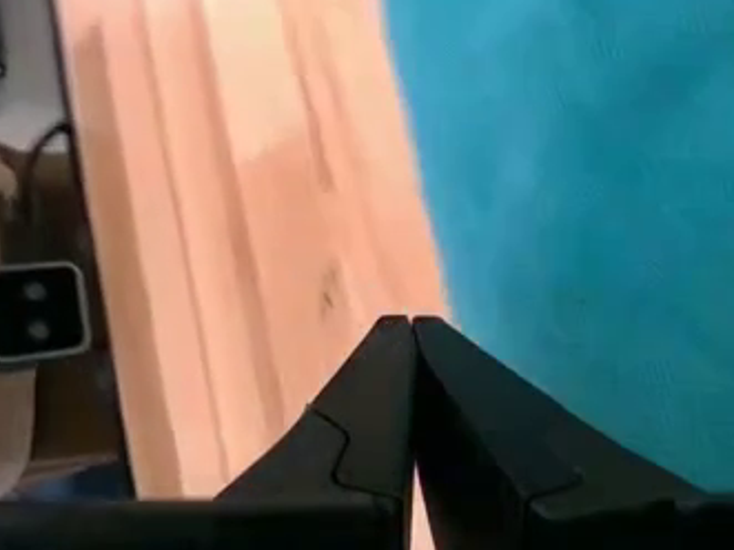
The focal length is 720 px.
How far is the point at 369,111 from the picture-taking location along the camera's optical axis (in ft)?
0.626

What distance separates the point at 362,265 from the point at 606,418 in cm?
8.8

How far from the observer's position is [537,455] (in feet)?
0.214

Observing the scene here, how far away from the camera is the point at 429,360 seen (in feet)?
0.292

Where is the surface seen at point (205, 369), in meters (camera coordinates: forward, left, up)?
(0.275, 0.062, -0.036)

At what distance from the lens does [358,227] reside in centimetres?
19.8

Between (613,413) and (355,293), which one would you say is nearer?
(613,413)

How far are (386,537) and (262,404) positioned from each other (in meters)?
0.215

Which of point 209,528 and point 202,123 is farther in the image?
point 202,123

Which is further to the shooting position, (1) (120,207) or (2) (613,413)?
(1) (120,207)

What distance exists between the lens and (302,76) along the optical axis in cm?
21.3

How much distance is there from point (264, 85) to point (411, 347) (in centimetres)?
15.6

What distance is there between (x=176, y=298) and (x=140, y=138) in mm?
73

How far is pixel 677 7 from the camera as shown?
0.114m

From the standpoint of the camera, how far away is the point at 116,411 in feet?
1.153

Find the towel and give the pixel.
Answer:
(666, 116)

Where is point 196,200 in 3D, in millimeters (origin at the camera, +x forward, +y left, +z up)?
(270, 65, 28)

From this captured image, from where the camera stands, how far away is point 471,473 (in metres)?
0.075
